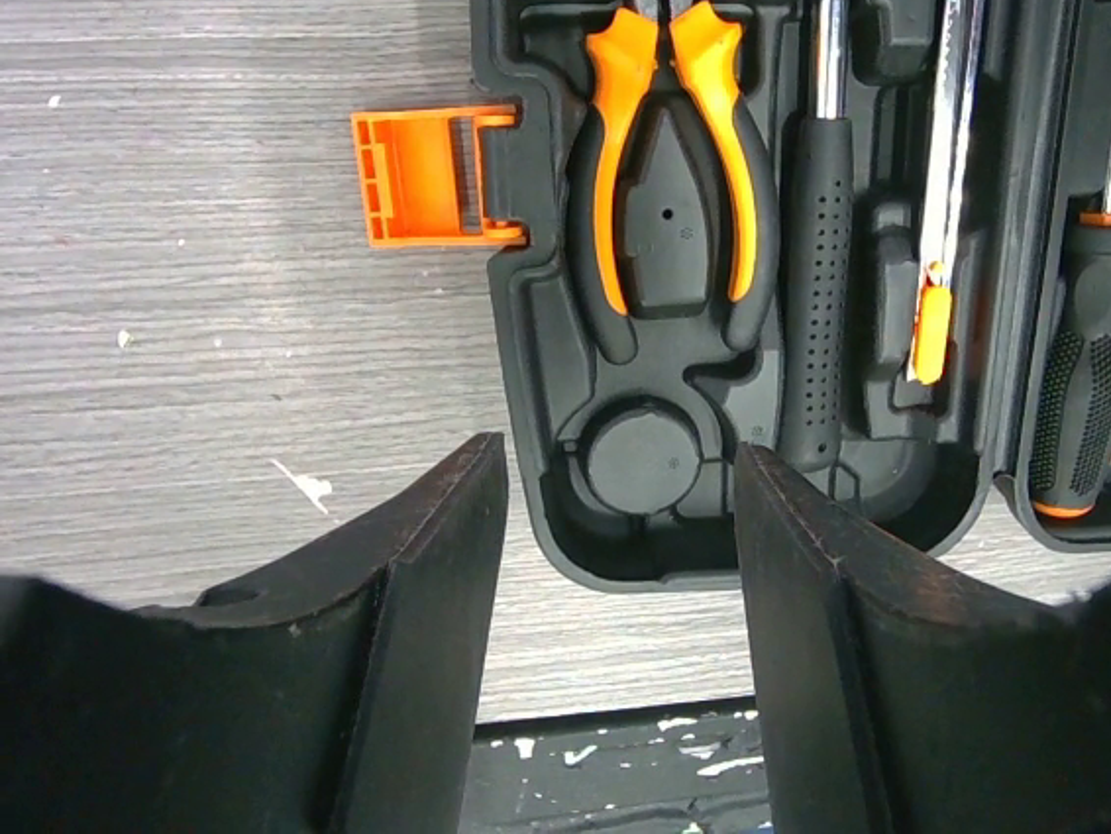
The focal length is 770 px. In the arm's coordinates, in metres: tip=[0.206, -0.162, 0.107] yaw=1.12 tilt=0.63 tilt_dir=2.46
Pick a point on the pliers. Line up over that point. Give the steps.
Pliers: pixel (621, 50)
Spot straight below the gripper: (579, 360)
Gap right in the image ≈ 0.010 m
Gap up in the image ≈ 0.081 m
Image right, in the arm's axes = (cos(yaw), sin(yaw)) = (cos(1.12), sin(1.12)) = (0.436, 0.900)
Image up, in the arm's axes = (-sin(yaw), cos(yaw)) = (-0.900, 0.436)
Move = gap right · image right + gap up · image up = 0.010 · (0.436, 0.900) + 0.081 · (-0.900, 0.436) = (-0.069, 0.044) m
Goal = tip + move = (0.206, -0.162) + (-0.069, 0.044) = (0.137, -0.118) m
Distance to move = √((-0.069)² + 0.044²) = 0.082 m
Lined up before the move (within 0.02 m)? 0.082 ≥ 0.02, so no
